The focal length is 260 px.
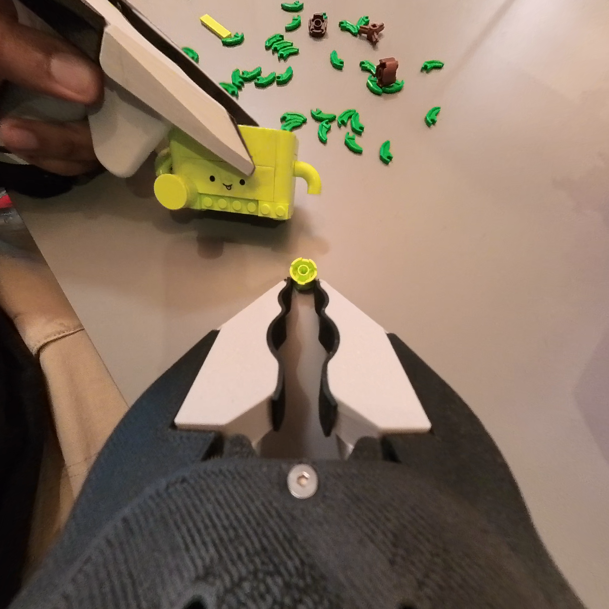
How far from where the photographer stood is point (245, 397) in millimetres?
70

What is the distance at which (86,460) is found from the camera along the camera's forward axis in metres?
0.14

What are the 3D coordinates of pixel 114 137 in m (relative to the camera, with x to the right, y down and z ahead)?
(-0.089, -0.078, 0.119)

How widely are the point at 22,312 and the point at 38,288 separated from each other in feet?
0.06

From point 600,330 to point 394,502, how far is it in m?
0.19

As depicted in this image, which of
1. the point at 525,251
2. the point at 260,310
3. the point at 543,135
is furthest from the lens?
the point at 543,135

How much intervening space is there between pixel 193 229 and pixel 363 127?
0.471 feet

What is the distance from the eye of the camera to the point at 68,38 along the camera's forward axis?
0.10 metres

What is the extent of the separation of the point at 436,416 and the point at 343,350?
0.03 m

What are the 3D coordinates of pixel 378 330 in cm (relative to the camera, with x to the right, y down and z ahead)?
(2.8, 1.0, 9.5)

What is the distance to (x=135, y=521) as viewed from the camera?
45 millimetres

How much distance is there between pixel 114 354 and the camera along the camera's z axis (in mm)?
145

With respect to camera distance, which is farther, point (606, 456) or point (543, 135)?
point (543, 135)

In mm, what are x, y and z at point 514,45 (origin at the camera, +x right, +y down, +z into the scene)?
(178, -219, 216)

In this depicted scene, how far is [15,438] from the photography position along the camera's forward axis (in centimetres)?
13.3

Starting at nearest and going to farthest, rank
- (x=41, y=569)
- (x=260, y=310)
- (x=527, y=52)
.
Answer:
1. (x=41, y=569)
2. (x=260, y=310)
3. (x=527, y=52)

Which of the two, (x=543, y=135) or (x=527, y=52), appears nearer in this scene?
(x=543, y=135)

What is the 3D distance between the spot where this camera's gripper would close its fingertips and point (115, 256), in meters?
0.12

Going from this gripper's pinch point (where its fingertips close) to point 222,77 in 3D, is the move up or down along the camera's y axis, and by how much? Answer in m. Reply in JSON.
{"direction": "up", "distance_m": 0.165}

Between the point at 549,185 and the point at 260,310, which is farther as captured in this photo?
the point at 549,185

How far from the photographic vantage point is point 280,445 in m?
0.13

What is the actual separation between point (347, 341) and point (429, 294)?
93 millimetres

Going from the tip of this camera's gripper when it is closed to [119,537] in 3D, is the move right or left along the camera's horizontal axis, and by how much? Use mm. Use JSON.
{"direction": "left", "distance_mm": 31}

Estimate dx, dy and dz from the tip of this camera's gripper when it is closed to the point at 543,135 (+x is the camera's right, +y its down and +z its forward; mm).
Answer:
(178, -112, 38)

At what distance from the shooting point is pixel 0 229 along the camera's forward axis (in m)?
0.20

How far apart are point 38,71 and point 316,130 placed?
5.89 inches

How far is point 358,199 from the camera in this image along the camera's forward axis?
0.17 metres
